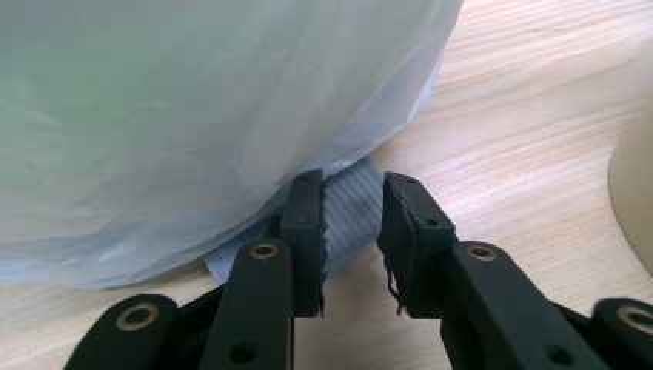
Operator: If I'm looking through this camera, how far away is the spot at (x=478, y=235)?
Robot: Approximately 12.6 centimeters.
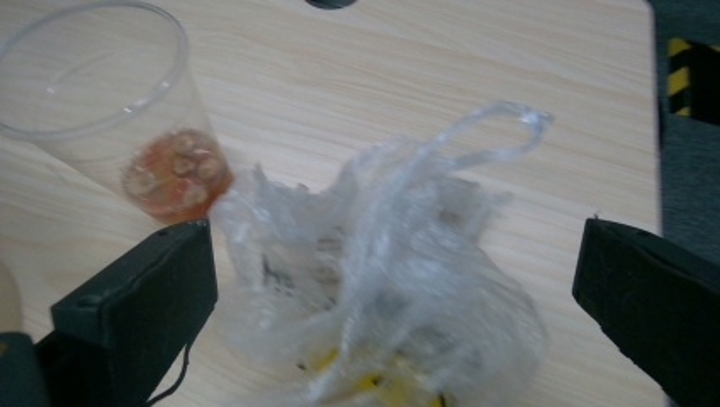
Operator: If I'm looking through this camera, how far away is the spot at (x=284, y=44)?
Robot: Approximately 27.3 centimeters.
